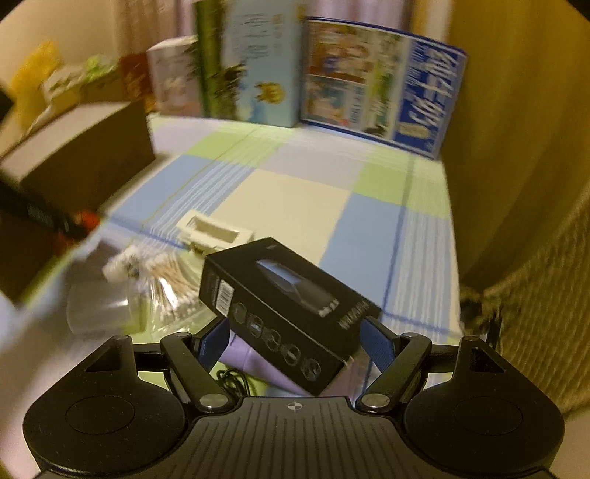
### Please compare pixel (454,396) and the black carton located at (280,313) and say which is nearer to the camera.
pixel (454,396)

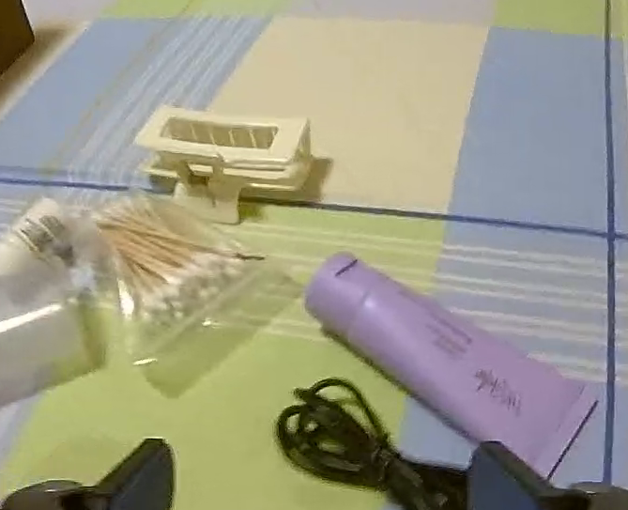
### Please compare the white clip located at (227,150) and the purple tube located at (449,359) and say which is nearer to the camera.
the purple tube

